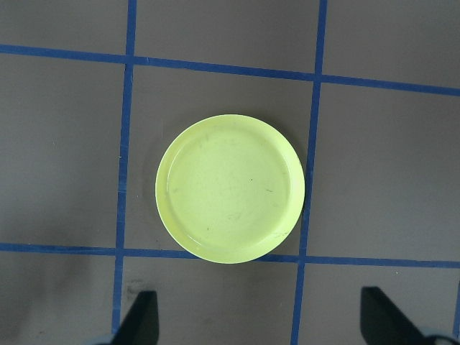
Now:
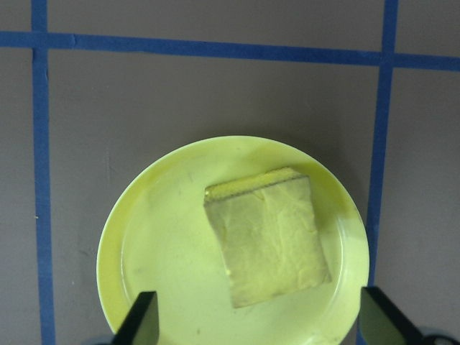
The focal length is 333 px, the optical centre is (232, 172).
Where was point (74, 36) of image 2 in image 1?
[148, 58]
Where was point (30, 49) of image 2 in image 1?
[124, 64]
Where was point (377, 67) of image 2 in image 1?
[312, 82]
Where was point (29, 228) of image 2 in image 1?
[115, 163]
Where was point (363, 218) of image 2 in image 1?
[304, 166]
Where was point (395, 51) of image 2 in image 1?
[322, 73]
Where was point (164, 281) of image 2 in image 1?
[189, 197]
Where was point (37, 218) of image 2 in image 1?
[120, 157]
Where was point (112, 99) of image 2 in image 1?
[166, 93]
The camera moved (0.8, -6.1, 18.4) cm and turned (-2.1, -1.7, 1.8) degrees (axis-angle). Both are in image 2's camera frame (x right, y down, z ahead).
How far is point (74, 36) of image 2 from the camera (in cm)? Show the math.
In image 1: (148, 58)
Lens distortion: small
With the camera's turn undone = (148, 58) rotated by (2.1, 1.7, -1.8) degrees = (154, 48)
Disparity in x = 154 − 74 = 80 px
Pixels from centre = 154 − 232 = -78 px
Depth = (focal length × move right − pixels from centre × move ahead) ÷ disparity = (333 × 0.8 − (-78) × 18.4) ÷ 80 = (266.4 − (-1435.2)) ÷ 80 = 1701.6 ÷ 80 = 21.3 cm
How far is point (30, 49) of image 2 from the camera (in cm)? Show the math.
In image 1: (124, 64)
Lens distortion: small
With the camera's turn undone = (124, 64) rotated by (2.1, 1.7, -1.8) degrees = (130, 55)
Disparity in x = 130 − 30 = 100 px
Pixels from centre = 130 − 232 = -102 px
Depth = (focal length × move right − pixels from centre × move ahead) ÷ disparity = (333 × 0.8 − (-102) × 18.4) ÷ 100 = (266.4 − (-1876.8)) ÷ 100 = 2143.2 ÷ 100 = 21.4 cm
